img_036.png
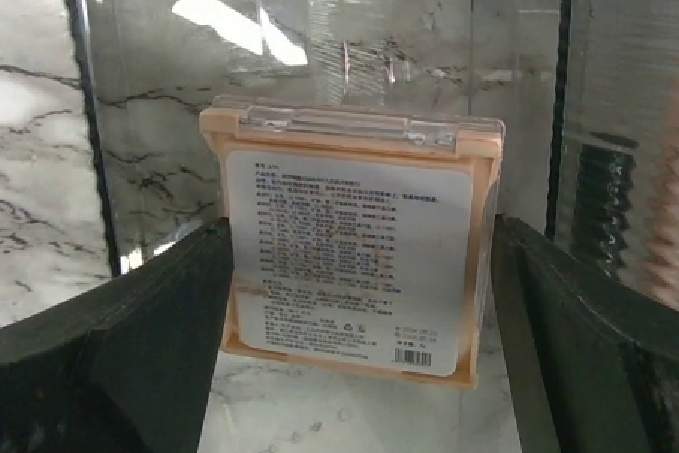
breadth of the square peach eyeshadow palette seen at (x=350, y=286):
62 mm
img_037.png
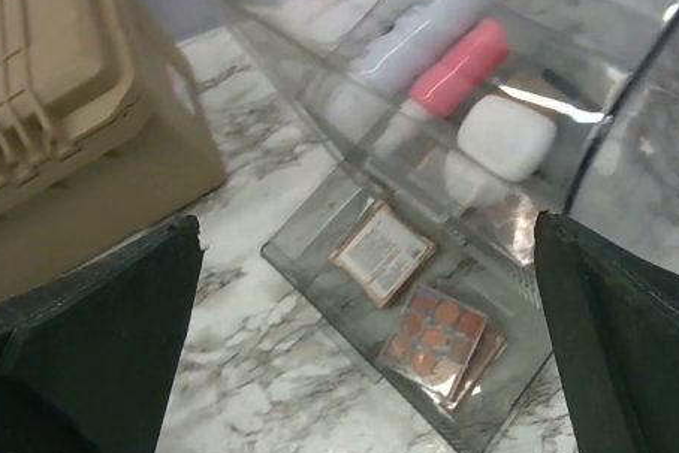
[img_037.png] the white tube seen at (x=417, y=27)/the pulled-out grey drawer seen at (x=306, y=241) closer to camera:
the white tube
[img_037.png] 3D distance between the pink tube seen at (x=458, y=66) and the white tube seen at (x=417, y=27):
43 mm
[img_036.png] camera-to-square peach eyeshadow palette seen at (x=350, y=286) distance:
143 mm
